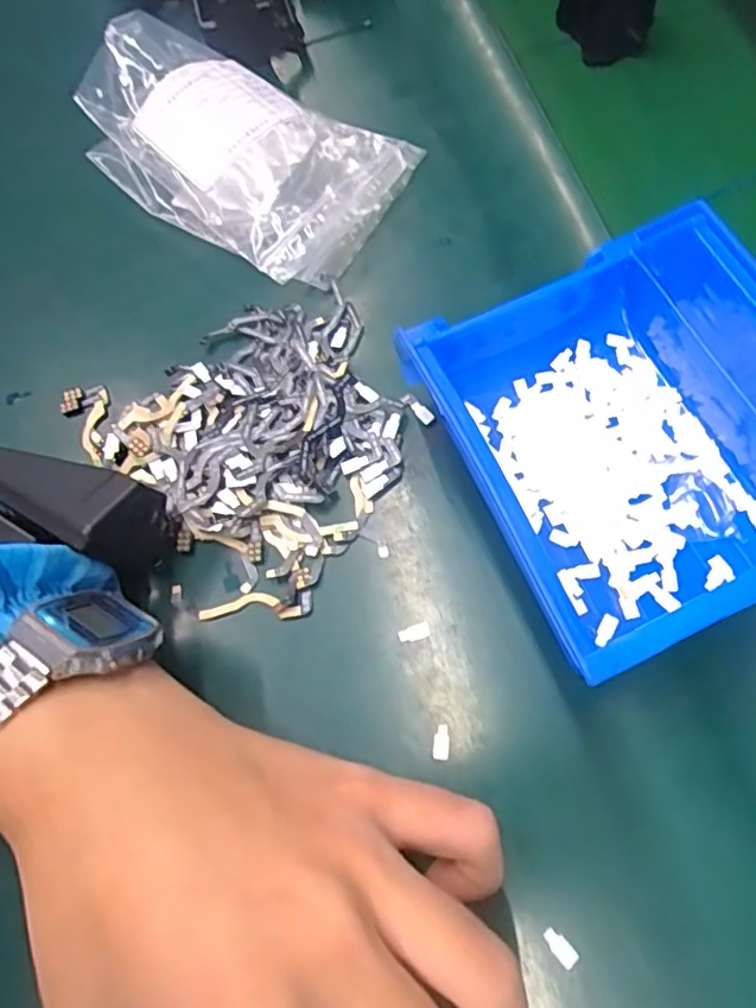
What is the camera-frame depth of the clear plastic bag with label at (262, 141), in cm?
32.3
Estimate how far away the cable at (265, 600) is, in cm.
24.7
